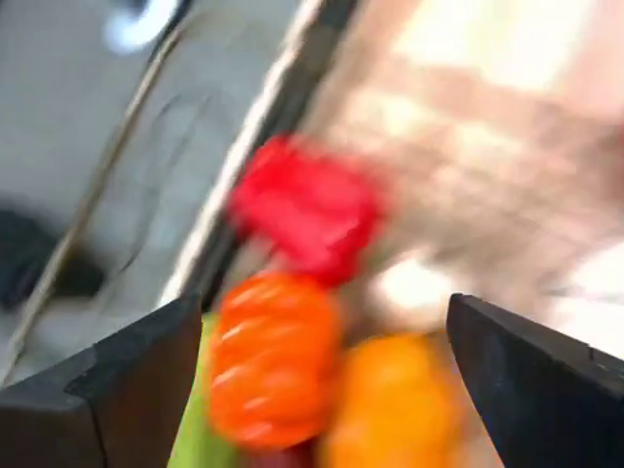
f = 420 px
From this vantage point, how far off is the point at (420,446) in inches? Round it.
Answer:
7 inches
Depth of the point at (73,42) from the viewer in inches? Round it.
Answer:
64 inches
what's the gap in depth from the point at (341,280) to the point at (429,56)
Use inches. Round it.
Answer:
2 inches
